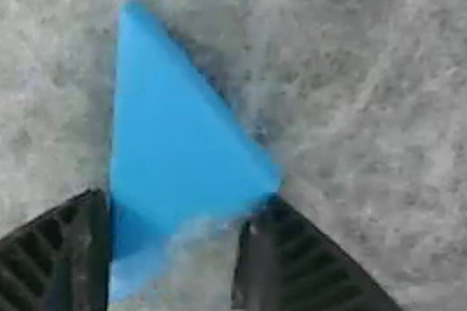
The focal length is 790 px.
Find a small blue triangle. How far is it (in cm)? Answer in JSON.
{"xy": [174, 138], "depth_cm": 11.1}
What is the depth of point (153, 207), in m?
0.114
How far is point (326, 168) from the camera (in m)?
0.123
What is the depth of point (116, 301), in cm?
12.9
